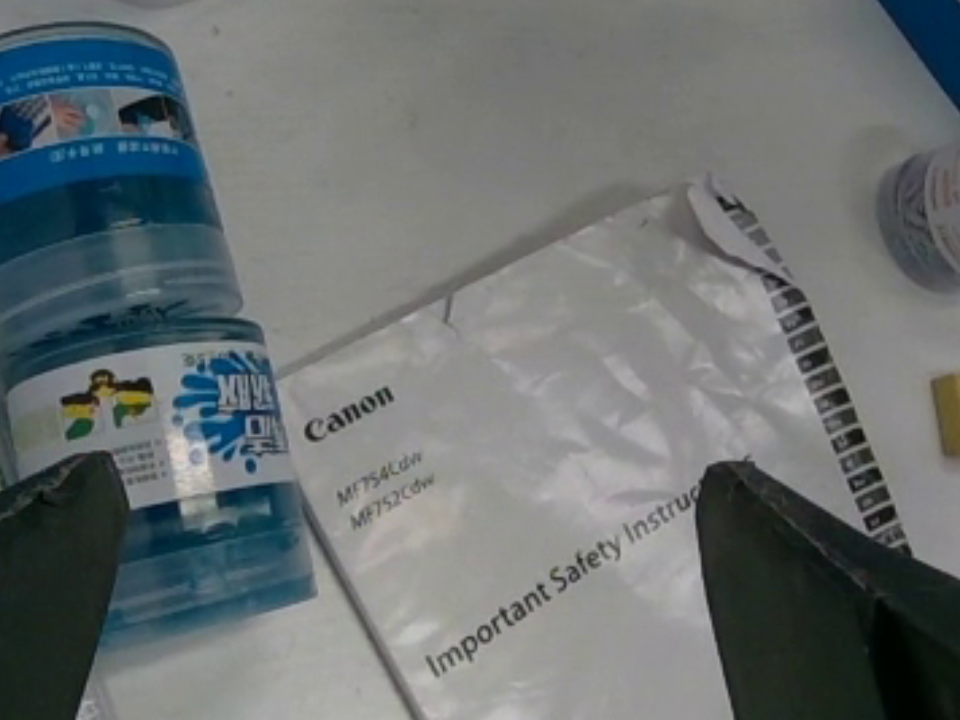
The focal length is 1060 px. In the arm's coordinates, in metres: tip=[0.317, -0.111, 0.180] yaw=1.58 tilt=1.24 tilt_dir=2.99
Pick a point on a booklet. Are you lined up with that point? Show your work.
Booklet: pixel (600, 651)
Where the gripper would land, going straight down: (232, 565)
Error right in the image: about 0.131 m
Error up in the image: about -0.013 m
Image right, in the arm's axes = (cos(yaw), sin(yaw)) = (cos(1.58), sin(1.58)) = (-0.009, 1.000)
Image up, in the arm's axes = (-sin(yaw), cos(yaw)) = (-1.000, -0.009)
Move = error right * image right + error up * image up = 0.131 * (-0.009, 1.000) + (-0.013) * (-1.000, -0.009) = (0.012, 0.131) m
Goal = tip + move = (0.317, -0.111) + (0.012, 0.131) = (0.329, 0.020) m
Distance to move = sqrt(0.012^2 + 0.131^2) = 0.132 m
Lined up (within 0.02 m)? 0.132 >= 0.02, so no
